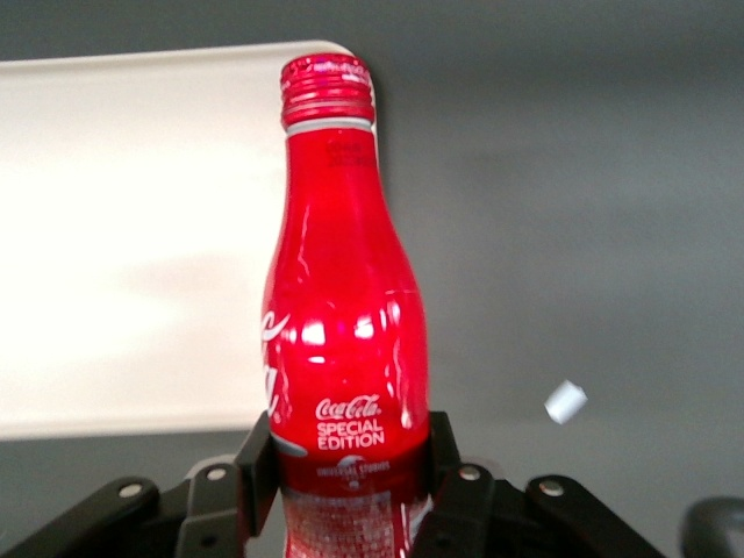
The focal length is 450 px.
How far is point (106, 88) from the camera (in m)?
0.30
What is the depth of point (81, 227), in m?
0.32
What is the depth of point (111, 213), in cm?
32.0
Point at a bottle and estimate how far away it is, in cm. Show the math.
Position in the image: (342, 326)
Opposite edges: (262, 310), (421, 302)
Size in pixels = √((421 - 262)² + (310 - 302)²) = 159 px
Real size ≈ 4.3 cm
Depth = focal length × real size / size in pixels = 450 × 4.3 / 159 = 12.2 cm
